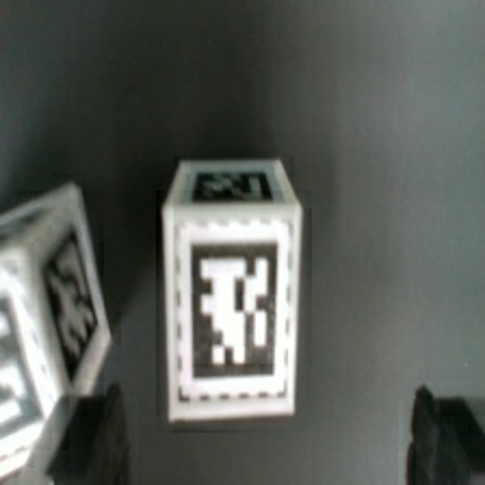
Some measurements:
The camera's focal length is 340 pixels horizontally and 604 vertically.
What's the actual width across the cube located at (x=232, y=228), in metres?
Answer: It measures about 0.031 metres.
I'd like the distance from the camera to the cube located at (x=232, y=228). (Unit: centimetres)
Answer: The camera is 7.8 centimetres from the cube located at (x=232, y=228).
